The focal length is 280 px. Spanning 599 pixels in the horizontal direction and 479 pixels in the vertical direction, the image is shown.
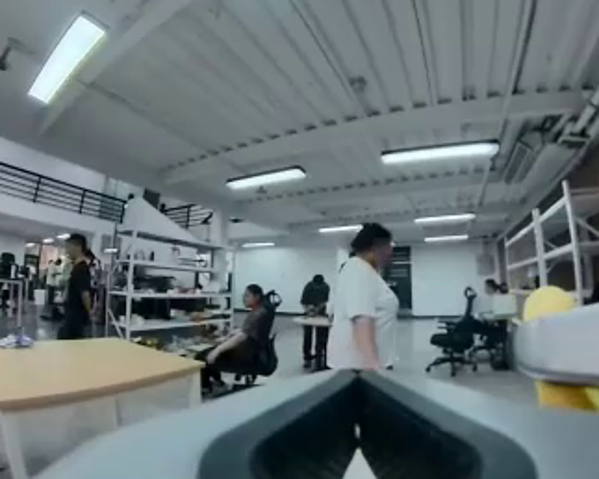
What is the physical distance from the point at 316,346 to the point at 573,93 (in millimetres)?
3659

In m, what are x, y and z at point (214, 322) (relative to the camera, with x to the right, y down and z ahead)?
(-1.272, 1.211, 4.024)

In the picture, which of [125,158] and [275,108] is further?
[125,158]

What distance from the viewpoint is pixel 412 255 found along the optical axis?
461.6 centimetres

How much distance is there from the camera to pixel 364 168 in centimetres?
355.6

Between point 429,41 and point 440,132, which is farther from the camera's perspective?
point 440,132

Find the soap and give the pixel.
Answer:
(551,307)

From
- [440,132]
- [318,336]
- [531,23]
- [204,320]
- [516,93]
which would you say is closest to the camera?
[531,23]

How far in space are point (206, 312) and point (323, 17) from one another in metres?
3.88

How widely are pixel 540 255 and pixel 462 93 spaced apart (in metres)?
1.80

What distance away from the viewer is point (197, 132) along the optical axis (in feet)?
9.42

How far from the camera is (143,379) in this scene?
3.476 ft

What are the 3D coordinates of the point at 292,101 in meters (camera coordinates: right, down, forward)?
(-0.087, -1.207, 2.298)

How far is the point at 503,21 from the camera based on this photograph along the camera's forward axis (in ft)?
3.83

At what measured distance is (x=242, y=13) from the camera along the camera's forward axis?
1.43 meters

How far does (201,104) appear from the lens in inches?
93.83

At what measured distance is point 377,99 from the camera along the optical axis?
2.16m

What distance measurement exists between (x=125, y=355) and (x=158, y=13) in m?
1.85
